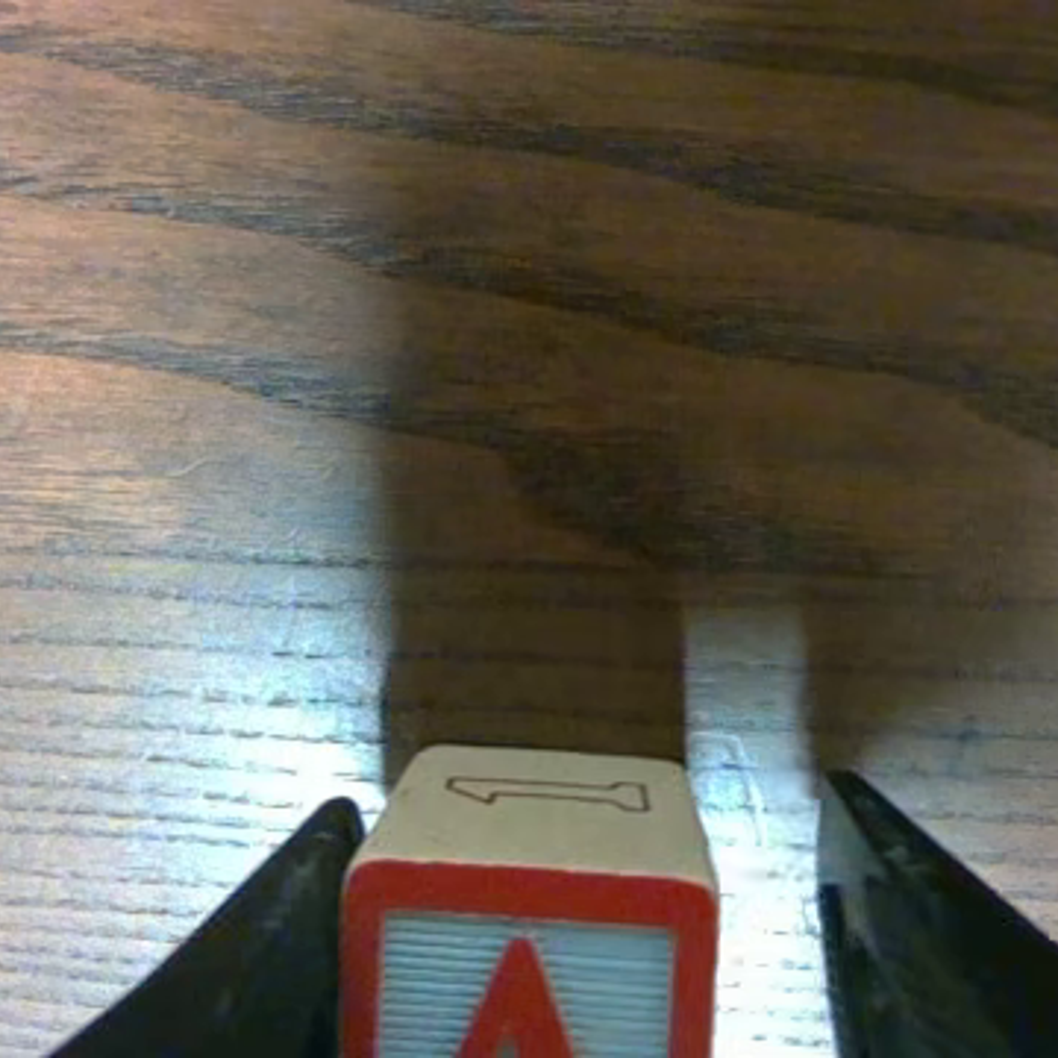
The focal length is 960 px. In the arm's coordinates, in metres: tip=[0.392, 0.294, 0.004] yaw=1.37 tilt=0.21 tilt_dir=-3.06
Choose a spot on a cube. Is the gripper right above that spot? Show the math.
Cube: pixel (527, 947)
Going straight down, the gripper lands at: (569, 874)
Offset right in the picture: about -0.002 m
Offset up in the picture: about 0.005 m (measured parallel to the ground, though from here the point appears below the landing spot)
Picture right, in the arm's axes = (cos(yaw), sin(yaw)) = (cos(1.37), sin(1.37)) = (0.199, 0.980)
Picture up, in the arm's axes = (-sin(yaw), cos(yaw)) = (-0.980, 0.199)
Move = offset right * picture right + offset up * picture up = -0.002 * (0.199, 0.980) + 0.005 * (-0.980, 0.199) = (-0.005, -0.001) m
Goal = tip + move = (0.392, 0.294) + (-0.005, -0.001) = (0.387, 0.293) m
Length of the move = sqrt((-0.005)^2 + (-0.001)^2) = 0.005 m
Lined up (within 0.02 m)? 0.005 < 0.02, so yes
